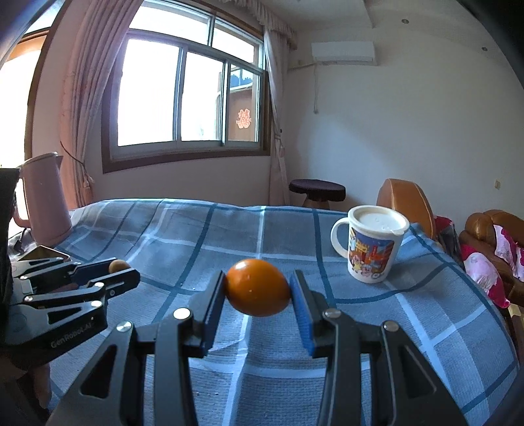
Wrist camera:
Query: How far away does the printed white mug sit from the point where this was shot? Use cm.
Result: approximately 22.5cm
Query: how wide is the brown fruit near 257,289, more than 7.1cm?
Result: no
